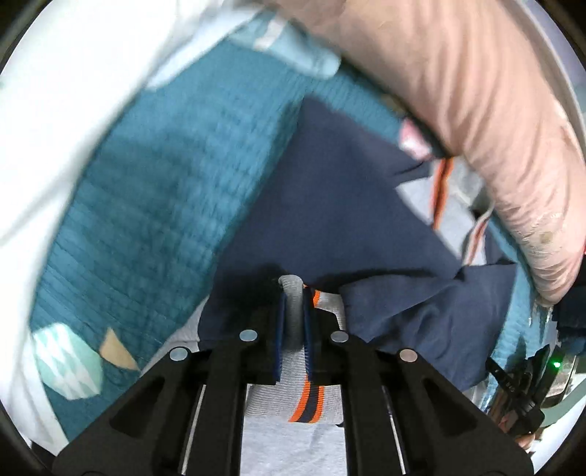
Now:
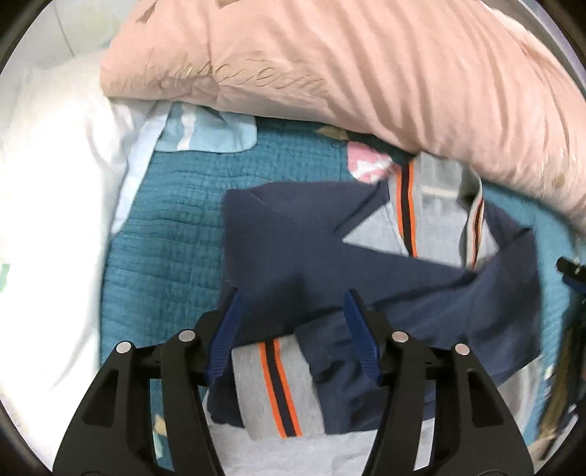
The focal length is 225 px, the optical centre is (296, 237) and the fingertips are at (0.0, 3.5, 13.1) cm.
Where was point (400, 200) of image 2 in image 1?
[438, 182]
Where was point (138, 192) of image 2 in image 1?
[191, 65]
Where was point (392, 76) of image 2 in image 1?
[474, 86]
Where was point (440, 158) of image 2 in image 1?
[471, 168]
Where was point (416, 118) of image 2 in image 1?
[472, 127]
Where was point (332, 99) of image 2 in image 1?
[424, 77]
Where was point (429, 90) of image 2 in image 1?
[492, 112]
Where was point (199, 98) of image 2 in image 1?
[305, 13]
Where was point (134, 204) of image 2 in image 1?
[183, 73]
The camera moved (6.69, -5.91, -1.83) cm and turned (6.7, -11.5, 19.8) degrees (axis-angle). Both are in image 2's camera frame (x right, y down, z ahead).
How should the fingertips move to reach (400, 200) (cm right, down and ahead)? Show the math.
Same point in image 1: (438, 182)
Lens distortion: too large to triangulate
Depth ≈ 19.5 cm
Right of the camera ≈ 9.8 cm
Down from the camera ≈ -3.5 cm
From the fingertips = (right, down, depth) − fingertips = (9.8, -3.5, 19.5) − (0.0, 3.5, 13.1) = (9.8, -7.0, 6.4) cm
If I closed now, would that point be between the fingertips? no
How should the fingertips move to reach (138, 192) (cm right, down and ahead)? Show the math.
Same point in image 1: (191, 65)
Lens distortion: significant, but it mostly cancels in the depth
Corrected for the turn = (191, 65) rotated by (-6.7, 11.5, -19.8) degrees = (207, 146)
Shift in x = 207 − 138 = 69 px
Pixels from centre = 207 − 296 = -89 px
Depth = (focal length × move right − pixels from centre × move ahead) ÷ shift = (225 × 6.69 − (-89) × (-1.83)) ÷ 69 = (1505.25 − 162.87) ÷ 69 = 1342.38 ÷ 69 = 19.5 cm
Right of the camera ≈ -17.0 cm
Down from the camera ≈ -4.9 cm
From the fingertips = (right, down, depth) − fingertips = (-17.0, -4.9, 19.5) − (0.0, 3.5, 13.1) = (-17.0, -8.4, 6.4) cm
If I closed now, would that point be between the fingertips? no
